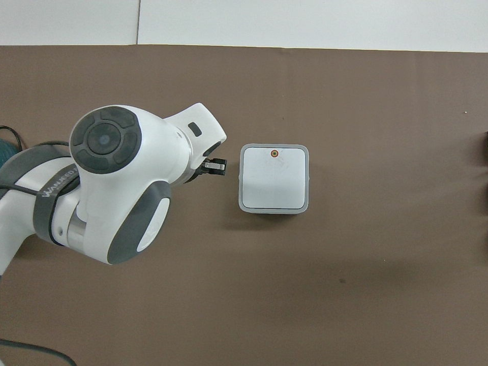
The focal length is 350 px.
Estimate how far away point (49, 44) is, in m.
0.931
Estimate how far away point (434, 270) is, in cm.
85.4
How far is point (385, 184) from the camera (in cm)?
88.5
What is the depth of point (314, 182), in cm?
88.2
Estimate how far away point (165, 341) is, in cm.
82.3
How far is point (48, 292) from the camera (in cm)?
82.4
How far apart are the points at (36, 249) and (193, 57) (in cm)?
62.1
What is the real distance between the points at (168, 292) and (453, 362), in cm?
70.2
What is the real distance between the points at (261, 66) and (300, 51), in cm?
11.2
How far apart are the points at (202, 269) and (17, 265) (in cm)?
44.9
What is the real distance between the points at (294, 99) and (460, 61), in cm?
45.8
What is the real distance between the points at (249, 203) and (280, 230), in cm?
15.0
